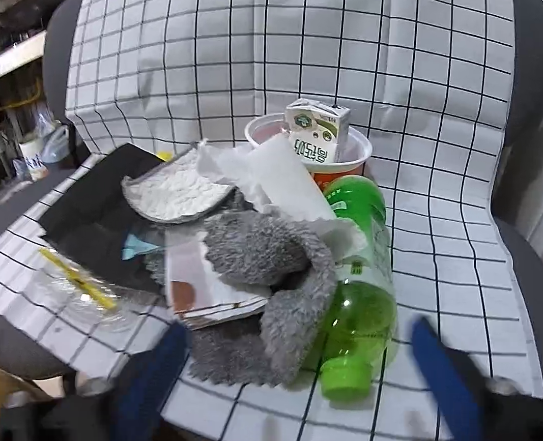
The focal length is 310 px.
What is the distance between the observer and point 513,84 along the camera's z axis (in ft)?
0.905

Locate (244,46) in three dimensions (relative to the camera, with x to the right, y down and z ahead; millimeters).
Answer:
(-38, -219, 351)

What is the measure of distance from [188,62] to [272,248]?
308mm

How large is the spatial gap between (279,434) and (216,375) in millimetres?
57

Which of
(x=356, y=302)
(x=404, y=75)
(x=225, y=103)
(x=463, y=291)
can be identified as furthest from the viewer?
(x=225, y=103)

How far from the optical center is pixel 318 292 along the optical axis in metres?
0.168

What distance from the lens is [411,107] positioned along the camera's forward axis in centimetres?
33.9

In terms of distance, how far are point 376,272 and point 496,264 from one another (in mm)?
178

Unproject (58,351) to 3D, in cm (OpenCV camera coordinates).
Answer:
(-17.3, 10.0, 19.3)

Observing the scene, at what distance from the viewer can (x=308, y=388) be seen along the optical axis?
0.182 meters

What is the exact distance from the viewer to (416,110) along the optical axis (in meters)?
0.339

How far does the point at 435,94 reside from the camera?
0.321 metres

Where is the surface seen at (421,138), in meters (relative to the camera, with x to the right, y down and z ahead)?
(0.184, -0.106, 0.352)

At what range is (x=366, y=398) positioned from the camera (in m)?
0.175

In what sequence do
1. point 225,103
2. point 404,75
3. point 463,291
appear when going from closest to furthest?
point 463,291 → point 404,75 → point 225,103

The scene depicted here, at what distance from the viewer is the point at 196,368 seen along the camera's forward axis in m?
0.190

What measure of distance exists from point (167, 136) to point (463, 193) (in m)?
0.423

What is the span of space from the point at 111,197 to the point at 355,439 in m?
0.283

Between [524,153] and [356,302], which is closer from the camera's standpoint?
[356,302]

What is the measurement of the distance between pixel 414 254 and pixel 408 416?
0.163m

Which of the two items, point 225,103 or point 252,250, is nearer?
point 252,250

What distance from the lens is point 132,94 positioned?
40.2 centimetres

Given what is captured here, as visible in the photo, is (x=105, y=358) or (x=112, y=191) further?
(x=112, y=191)
